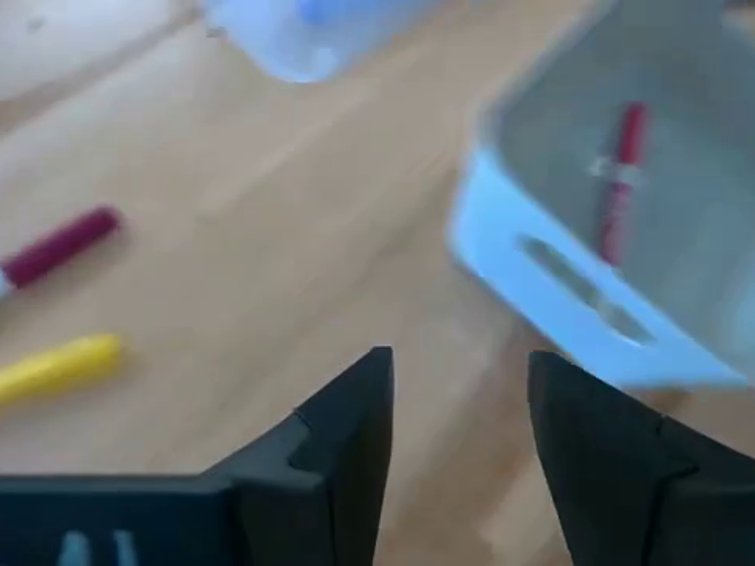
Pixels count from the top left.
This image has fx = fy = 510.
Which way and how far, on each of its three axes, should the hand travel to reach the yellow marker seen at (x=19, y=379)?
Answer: 16.0cm to the left, 4.0cm down and 6.7cm forward
